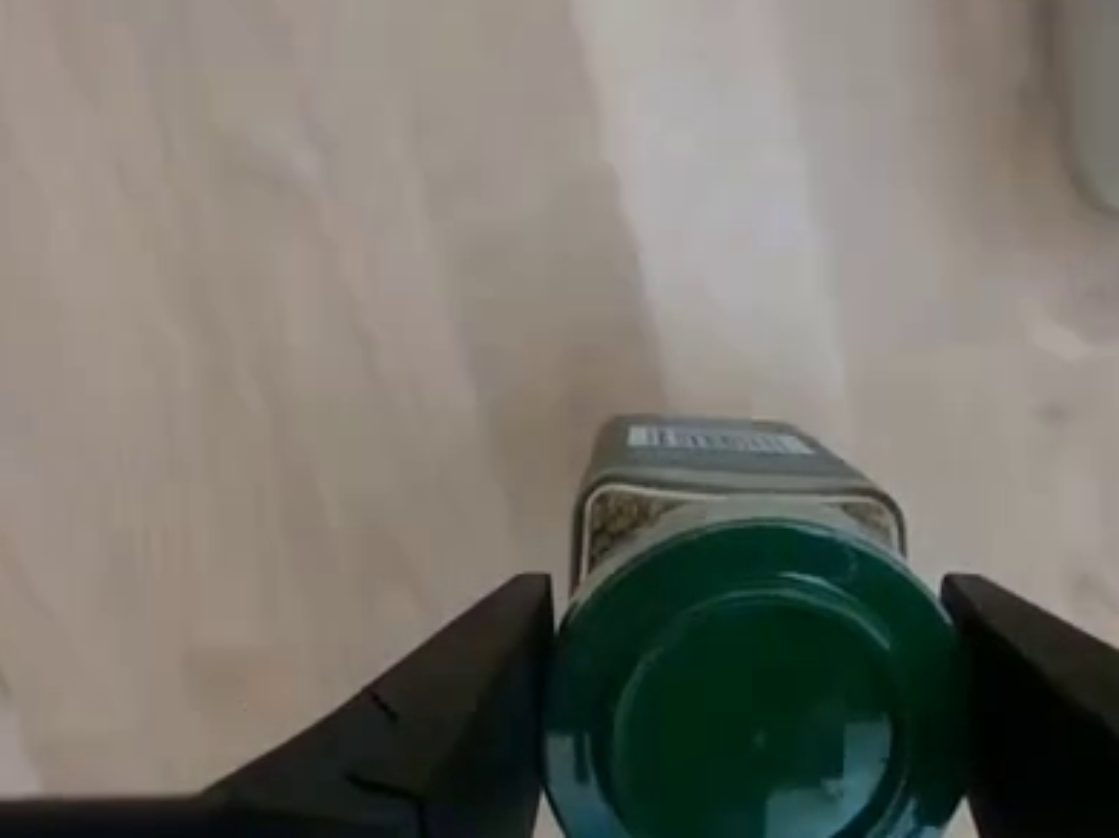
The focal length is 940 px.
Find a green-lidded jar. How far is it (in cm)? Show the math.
Location: (753, 721)
Edge pixels: (551, 668), (964, 689)
Apparent span = √((964 - 551)² + (689 - 668)²) = 414 px
Physical span ≈ 4.1 cm
Distance = focal length · physical span / apparent span = 940 · 4.1 / 414 = 9.3 cm
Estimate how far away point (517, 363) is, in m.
0.238
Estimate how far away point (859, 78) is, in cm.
23.3
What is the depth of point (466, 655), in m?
0.082
